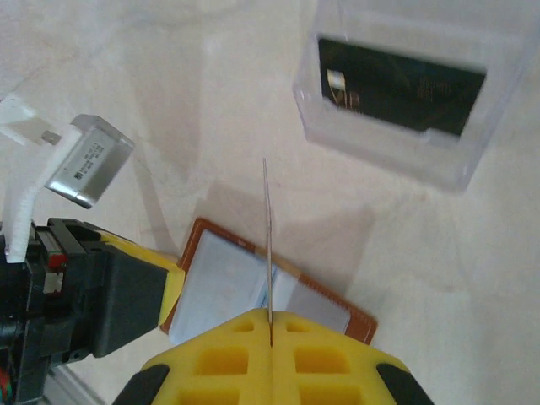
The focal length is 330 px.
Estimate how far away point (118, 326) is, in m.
0.184
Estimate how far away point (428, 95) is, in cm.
16.7
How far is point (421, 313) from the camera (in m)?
0.197
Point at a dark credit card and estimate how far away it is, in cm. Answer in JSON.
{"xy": [413, 93], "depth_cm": 17.1}
